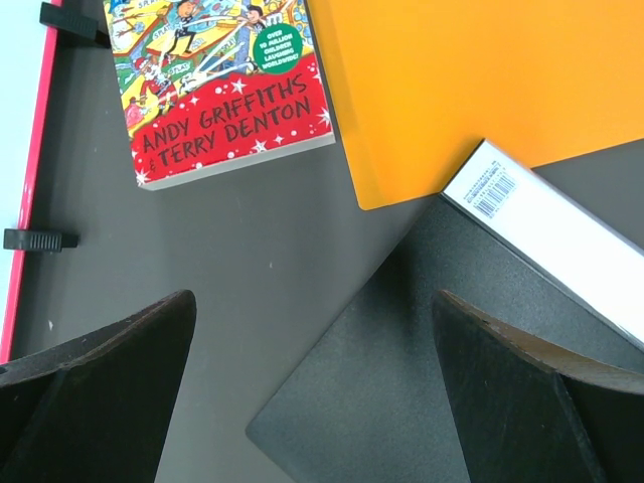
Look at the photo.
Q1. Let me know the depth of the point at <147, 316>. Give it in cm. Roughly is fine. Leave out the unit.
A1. 11

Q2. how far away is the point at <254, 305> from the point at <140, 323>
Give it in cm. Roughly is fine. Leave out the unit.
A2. 15

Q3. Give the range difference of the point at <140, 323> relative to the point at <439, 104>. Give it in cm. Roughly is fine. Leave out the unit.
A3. -14

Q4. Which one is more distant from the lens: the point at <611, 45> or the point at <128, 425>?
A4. point at <611, 45>

